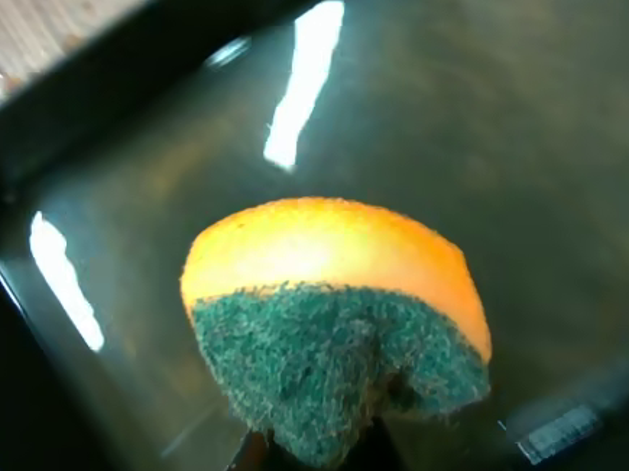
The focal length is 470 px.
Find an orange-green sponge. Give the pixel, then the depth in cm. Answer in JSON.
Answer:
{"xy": [336, 327], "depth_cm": 7.2}

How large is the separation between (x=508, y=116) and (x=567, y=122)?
0.77 inches

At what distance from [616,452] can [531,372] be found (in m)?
0.03

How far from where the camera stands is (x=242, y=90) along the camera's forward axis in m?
0.17

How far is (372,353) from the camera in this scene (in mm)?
74

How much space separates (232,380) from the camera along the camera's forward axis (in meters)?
0.08

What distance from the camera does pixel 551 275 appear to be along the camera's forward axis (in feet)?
0.51

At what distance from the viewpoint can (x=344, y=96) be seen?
16.3 cm

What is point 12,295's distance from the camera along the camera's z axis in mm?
172

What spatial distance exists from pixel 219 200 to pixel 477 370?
0.11m

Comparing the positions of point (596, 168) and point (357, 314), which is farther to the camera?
point (596, 168)

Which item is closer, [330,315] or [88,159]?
[330,315]

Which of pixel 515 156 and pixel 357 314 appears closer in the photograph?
pixel 357 314

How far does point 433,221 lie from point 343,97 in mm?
53

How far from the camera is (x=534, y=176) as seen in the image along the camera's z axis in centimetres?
15.7

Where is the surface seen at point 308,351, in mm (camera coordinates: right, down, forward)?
(-1, 18, 71)

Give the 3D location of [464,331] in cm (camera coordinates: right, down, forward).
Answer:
(2.6, 1.7, 8.0)

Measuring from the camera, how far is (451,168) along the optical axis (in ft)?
0.52
